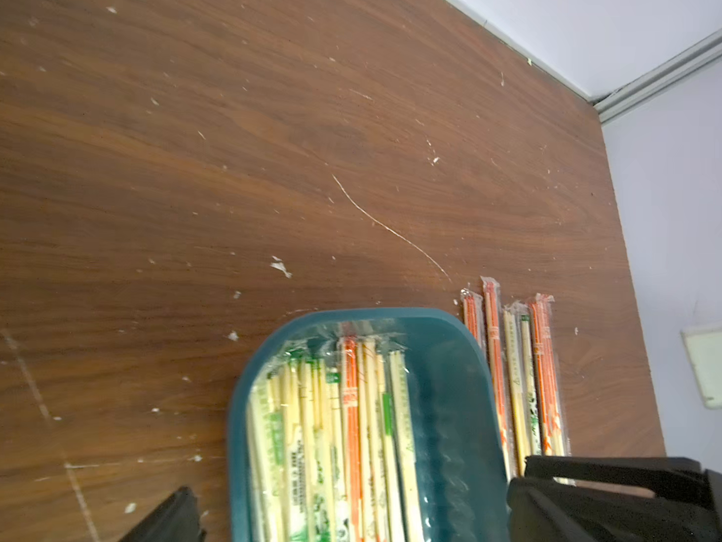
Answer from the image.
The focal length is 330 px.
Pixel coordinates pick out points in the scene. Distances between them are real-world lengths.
Operator: What is the Euclidean distance between the point at (532, 257) and the point at (209, 362)?
Robot: 374mm
Operator: Give the 3D distance separating the point at (427, 24) and the point at (76, 440).
Robot: 458mm
Operator: What's the camera depth reading for the point at (427, 24)?
Robot: 393mm
Operator: please estimate depth for the point at (76, 440)
Robot: 147mm
Operator: The point at (532, 257) vs the point at (7, 348): is the first one nearer the camera? Write 1 for yes and 0 for no.
Robot: 0
Operator: Which of the point at (209, 362) and the point at (643, 219) is at the greater distance from the camera?
Robot: The point at (643, 219)
Operator: Let me know the depth of the point at (670, 76).
Robot: 604mm
